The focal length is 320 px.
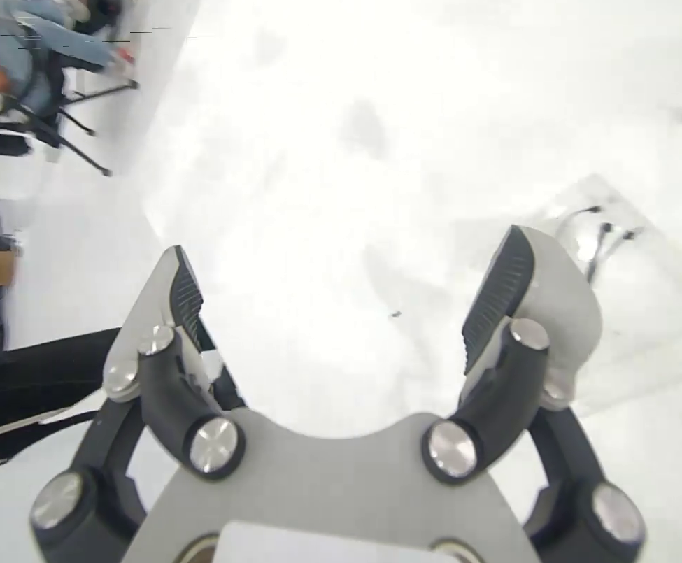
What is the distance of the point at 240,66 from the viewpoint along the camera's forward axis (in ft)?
1.081

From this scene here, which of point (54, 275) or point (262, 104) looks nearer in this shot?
point (262, 104)

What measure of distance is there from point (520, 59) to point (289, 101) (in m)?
0.209

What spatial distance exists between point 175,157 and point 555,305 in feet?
1.579

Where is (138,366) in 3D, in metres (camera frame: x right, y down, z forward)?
(-0.048, 0.019, 0.078)

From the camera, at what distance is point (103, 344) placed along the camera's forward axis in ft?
2.925

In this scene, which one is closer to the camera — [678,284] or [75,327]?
[678,284]

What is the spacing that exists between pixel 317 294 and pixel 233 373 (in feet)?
0.508

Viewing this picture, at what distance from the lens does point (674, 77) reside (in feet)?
0.497

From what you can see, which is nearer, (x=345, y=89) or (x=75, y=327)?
(x=345, y=89)

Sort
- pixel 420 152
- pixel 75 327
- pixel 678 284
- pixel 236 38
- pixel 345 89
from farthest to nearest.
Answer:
pixel 75 327 > pixel 236 38 > pixel 345 89 > pixel 420 152 > pixel 678 284

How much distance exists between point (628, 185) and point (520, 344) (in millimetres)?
166

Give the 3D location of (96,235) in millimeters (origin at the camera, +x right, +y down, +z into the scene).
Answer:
(-1780, -349, 2211)

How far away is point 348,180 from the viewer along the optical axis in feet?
0.876

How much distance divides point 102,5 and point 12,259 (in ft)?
9.974

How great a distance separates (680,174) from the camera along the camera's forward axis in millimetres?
158

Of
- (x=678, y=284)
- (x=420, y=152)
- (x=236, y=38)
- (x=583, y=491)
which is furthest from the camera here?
(x=236, y=38)

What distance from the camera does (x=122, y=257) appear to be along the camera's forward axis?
6.648 feet

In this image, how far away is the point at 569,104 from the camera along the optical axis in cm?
17.7

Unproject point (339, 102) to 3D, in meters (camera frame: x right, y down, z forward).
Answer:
(-0.001, -0.166, 0.263)

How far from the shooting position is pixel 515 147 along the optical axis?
19.6 cm

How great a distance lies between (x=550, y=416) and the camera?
0.266 ft

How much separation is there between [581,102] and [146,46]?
2.474 m
